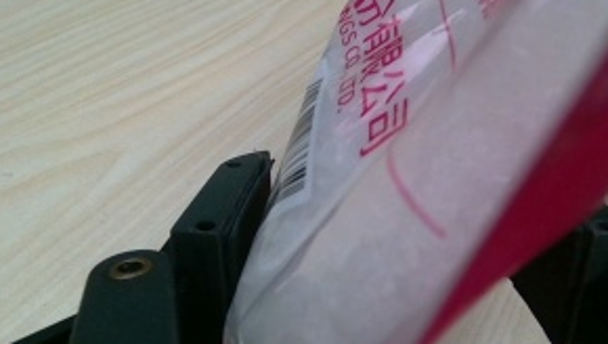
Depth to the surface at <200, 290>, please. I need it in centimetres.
Close to 8.0 centimetres.

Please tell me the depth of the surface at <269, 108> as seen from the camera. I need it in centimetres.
Roughly 22.0 centimetres.

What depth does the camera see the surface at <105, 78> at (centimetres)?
Close to 22.0 centimetres.

